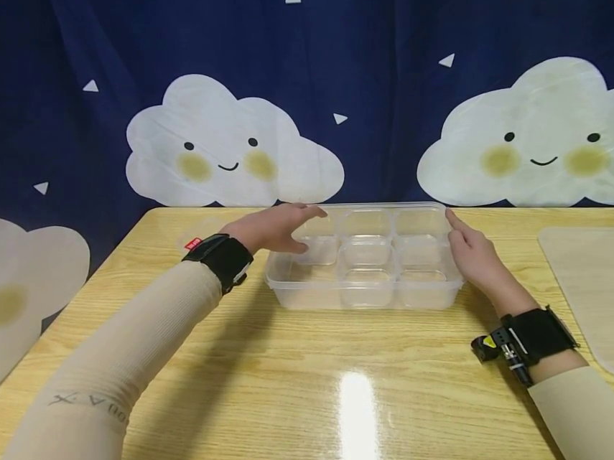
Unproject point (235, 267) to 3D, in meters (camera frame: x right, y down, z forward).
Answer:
(-0.081, 0.047, 0.399)

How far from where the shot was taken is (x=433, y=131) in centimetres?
59.3

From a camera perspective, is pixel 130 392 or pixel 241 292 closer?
pixel 130 392

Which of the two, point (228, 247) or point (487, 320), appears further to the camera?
point (487, 320)

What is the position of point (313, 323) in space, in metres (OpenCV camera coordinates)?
(0.011, 0.153, 0.508)

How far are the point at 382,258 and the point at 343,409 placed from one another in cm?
25.3

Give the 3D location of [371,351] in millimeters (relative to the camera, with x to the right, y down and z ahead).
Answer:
(87, 182, 459)

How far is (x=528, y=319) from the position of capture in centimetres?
35.7

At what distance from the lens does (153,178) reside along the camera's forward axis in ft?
2.48

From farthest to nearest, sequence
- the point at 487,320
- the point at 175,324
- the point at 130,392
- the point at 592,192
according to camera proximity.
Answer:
the point at 592,192 > the point at 487,320 > the point at 175,324 > the point at 130,392

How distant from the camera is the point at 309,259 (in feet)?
1.97

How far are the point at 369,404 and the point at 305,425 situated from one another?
0.08m

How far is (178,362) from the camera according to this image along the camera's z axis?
1.615ft

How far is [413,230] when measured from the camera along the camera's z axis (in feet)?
2.00

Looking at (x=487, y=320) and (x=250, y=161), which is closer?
(x=487, y=320)

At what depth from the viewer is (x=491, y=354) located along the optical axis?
408mm

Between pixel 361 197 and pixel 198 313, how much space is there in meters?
0.42

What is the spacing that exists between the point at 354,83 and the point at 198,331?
491 mm

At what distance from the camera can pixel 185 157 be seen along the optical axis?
71.5 cm

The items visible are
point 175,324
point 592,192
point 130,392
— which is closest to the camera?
point 130,392

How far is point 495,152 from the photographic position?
59.5cm

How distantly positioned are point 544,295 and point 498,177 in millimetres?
262

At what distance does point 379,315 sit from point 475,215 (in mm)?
299
